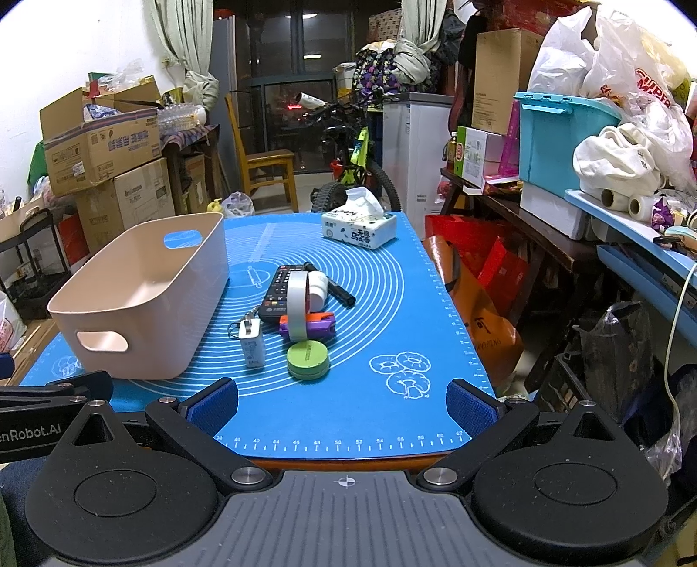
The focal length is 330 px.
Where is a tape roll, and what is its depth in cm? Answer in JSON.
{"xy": [299, 292], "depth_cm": 36.2}
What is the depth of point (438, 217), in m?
1.296
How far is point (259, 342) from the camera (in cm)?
35.6
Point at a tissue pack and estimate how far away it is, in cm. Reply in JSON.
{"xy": [359, 223], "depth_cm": 61.8}
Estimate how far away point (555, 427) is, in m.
0.076
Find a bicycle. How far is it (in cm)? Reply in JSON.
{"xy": [354, 166], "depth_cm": 116.2}
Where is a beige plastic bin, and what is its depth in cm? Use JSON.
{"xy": [134, 313], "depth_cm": 27.4}
